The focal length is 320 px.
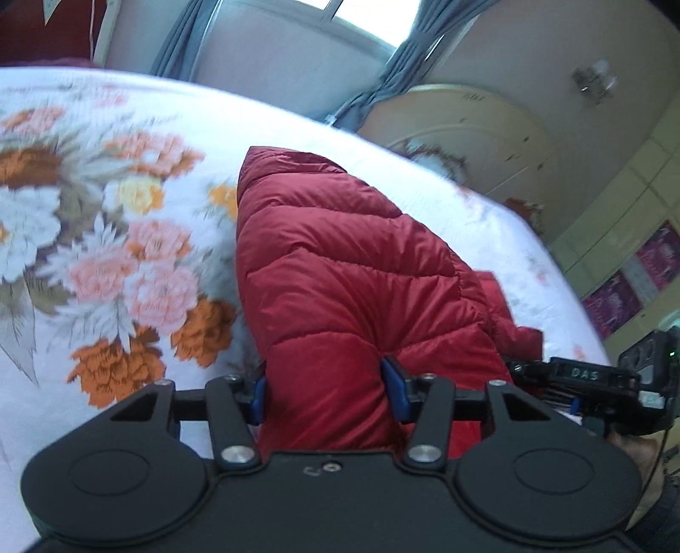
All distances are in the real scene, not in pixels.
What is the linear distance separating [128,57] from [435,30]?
4.349 ft

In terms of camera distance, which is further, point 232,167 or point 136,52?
point 136,52

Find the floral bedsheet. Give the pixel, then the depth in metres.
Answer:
[127,255], 0.208 metres

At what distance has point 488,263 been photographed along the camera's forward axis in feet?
1.74

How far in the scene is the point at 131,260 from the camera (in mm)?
207

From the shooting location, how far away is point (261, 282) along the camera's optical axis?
15.7cm

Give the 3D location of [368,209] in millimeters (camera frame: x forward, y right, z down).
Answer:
(207, 25, -53)

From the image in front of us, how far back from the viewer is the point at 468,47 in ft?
3.55

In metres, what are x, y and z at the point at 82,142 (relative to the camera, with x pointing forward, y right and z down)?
(0.250, -0.286, -0.169)

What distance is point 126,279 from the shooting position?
0.20 metres

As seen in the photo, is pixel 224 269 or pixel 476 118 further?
pixel 476 118

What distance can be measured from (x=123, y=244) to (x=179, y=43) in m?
1.14

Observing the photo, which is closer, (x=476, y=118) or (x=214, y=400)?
(x=214, y=400)

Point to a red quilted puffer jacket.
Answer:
[340,277]

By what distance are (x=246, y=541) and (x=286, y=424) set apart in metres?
0.08

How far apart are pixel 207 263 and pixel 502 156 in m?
1.89

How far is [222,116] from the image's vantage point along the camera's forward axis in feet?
1.38

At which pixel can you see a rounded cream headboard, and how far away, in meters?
(467, 136), 1.446 meters

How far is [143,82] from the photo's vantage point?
0.38m

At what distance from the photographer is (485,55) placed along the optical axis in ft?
3.63
